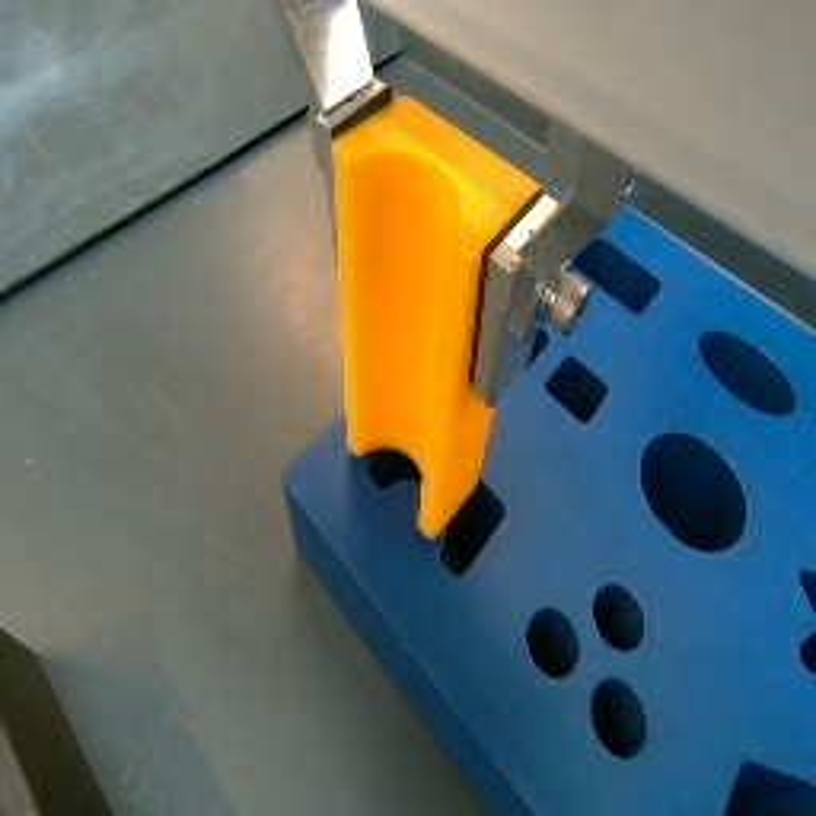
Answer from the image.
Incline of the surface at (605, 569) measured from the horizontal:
1 deg
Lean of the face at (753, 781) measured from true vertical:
4 deg
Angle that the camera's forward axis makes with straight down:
37 deg
